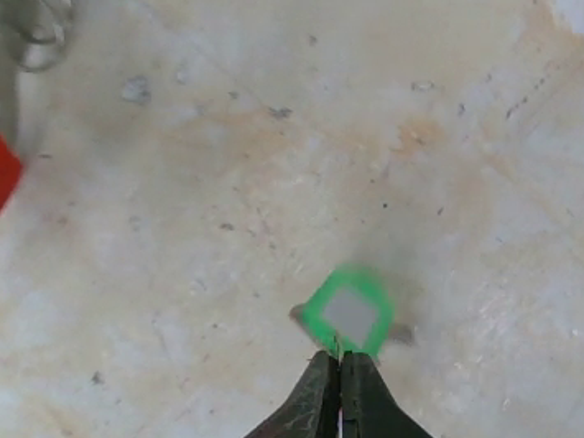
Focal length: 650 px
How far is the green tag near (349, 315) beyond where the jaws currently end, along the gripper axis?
4 centimeters
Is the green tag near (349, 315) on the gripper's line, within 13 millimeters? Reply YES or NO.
NO
